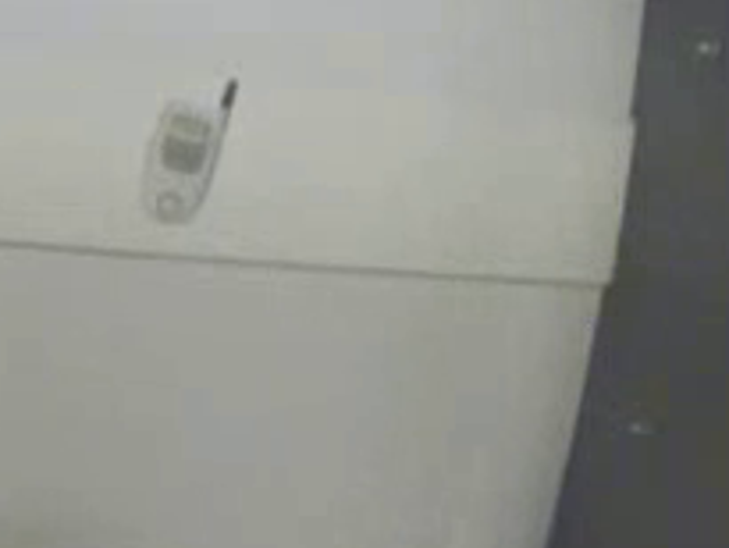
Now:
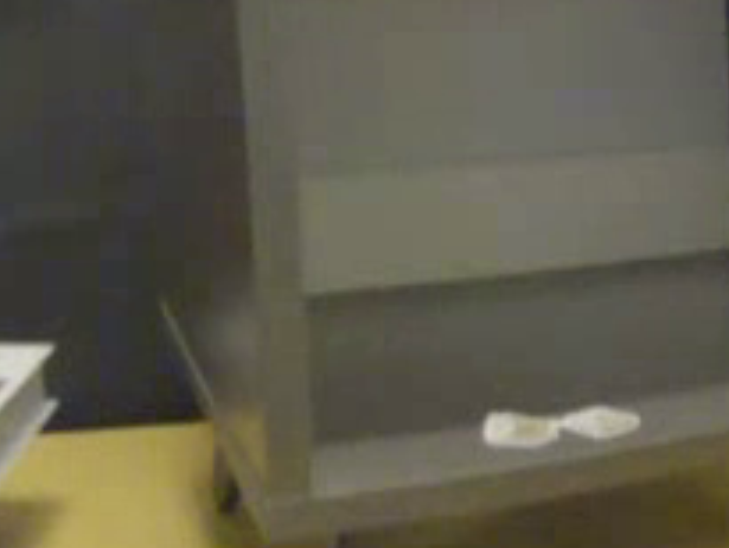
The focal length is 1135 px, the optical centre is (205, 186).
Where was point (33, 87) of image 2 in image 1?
out of view
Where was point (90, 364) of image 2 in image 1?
out of view
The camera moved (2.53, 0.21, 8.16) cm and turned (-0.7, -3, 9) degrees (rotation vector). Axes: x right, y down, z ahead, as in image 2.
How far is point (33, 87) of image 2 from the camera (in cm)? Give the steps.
Same point in image 1: out of view, so can't triangulate
Depth by eye ~ 94.5 cm
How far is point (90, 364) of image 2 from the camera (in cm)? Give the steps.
Same point in image 1: out of view, so can't triangulate
Depth by eye ~ 97.4 cm
